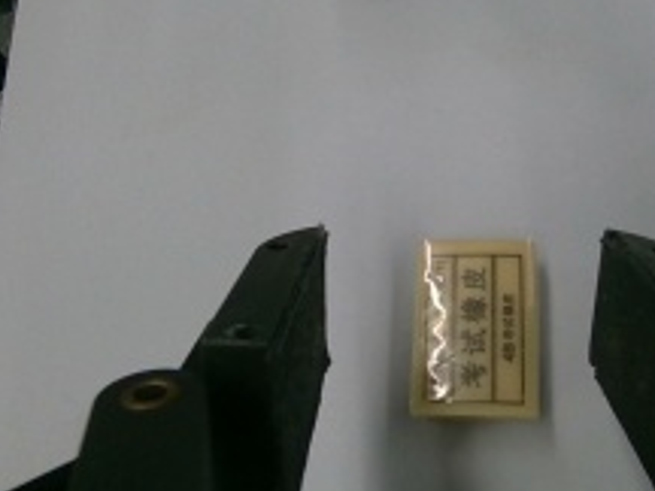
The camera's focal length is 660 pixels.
A string stretched from the surface at <598, 440> to the surface at <262, 344> would measure 0.08 metres.
A string stretched from the surface at <43, 356> to the surface at <632, 328> would measure 0.12 metres.
A string stretched from the surface at <471, 422> to the surface at <162, 134> would measure 0.10 metres.
Depth-wise, of the surface at <262, 344> and the surface at <471, 422>, the nearer is the surface at <262, 344>.
Relative to the camera, the surface at <598, 440> sits at a depth of 0.12 metres.
From the lens, the surface at <632, 328> is about 0.08 metres away.
